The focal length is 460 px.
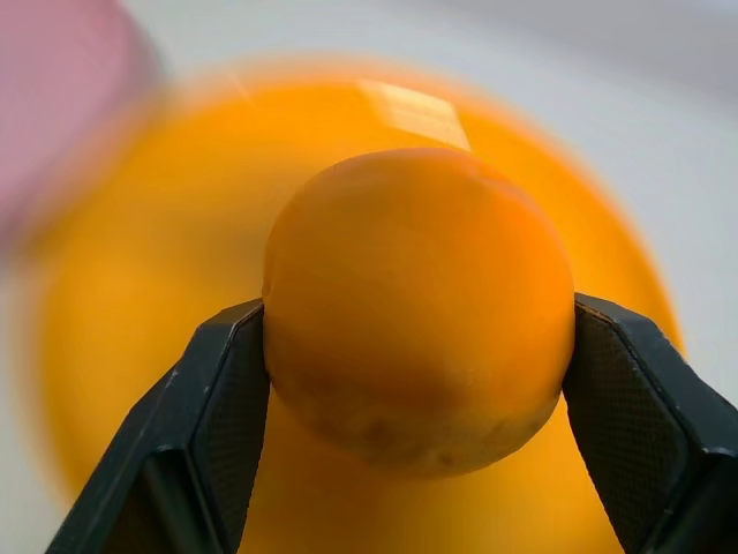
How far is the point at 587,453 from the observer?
0.08 meters

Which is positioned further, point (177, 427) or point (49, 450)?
point (49, 450)

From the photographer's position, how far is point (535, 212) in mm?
84

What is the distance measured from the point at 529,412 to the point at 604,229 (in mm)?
122

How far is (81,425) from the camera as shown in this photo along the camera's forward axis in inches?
4.38

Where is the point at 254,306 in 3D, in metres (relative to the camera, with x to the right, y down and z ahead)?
(-0.021, 0.006, 0.088)

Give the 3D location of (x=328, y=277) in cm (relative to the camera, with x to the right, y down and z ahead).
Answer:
(-0.6, 0.0, 7.6)

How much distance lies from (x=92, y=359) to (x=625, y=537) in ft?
0.41

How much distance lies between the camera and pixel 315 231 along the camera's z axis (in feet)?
0.26

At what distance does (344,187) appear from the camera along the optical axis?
0.271 ft

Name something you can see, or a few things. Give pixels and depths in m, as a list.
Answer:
- round orange toy [420, 305]: 0.072 m

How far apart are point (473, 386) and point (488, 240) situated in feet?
0.08

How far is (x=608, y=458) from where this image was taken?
74 millimetres

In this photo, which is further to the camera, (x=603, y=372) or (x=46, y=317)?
(x=46, y=317)

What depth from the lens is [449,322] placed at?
0.07 m

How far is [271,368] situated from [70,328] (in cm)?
7.5

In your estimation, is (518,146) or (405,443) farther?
(518,146)

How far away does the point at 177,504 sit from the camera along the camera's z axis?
6.0 cm
